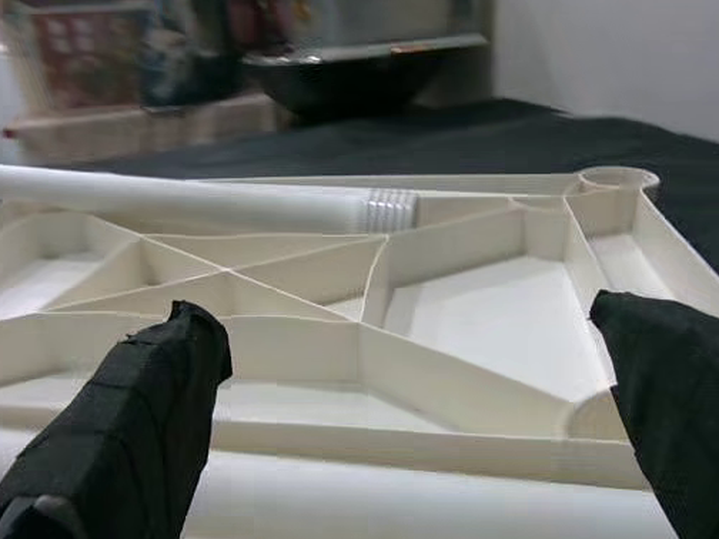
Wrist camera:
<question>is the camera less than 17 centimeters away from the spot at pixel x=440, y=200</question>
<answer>No.</answer>
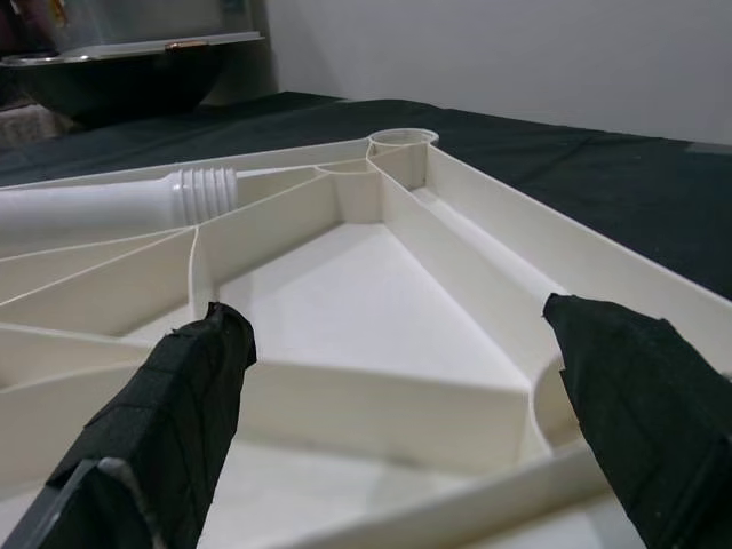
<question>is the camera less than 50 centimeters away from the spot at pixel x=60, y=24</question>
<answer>No.</answer>
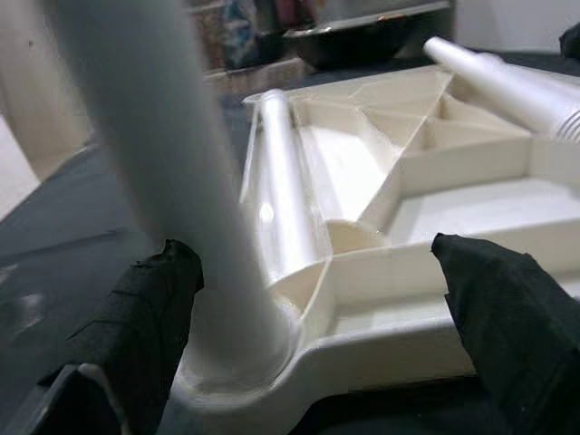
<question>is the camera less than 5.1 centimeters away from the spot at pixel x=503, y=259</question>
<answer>No.</answer>
